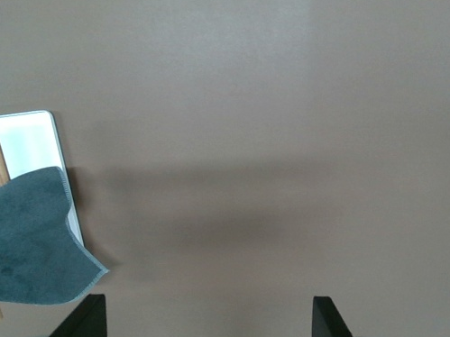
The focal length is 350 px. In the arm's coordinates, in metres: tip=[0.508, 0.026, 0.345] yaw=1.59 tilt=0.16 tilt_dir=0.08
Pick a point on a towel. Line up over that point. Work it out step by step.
Towel: at (15, 242)
Spot straight below the gripper: (223, 153)
Gap right in the picture ~ -0.245 m
Gap up in the picture ~ -0.076 m
Picture right, in the arm's axes = (cos(yaw), sin(yaw)) = (cos(1.59), sin(1.59)) = (-0.019, 1.000)
Picture up, in the arm's axes = (-sin(yaw), cos(yaw)) = (-1.000, -0.019)
Move = gap right * picture right + gap up * picture up = -0.245 * (-0.019, 1.000) + (-0.076) * (-1.000, -0.019) = (0.081, -0.244) m
Target = tip + move = (0.508, 0.026) + (0.081, -0.244) = (0.589, -0.218) m
Length of the move = sqrt(0.081**2 + (-0.244)**2) = 0.257 m
Lined up before the move (within 0.02 m)? 0.257 >= 0.02, so no
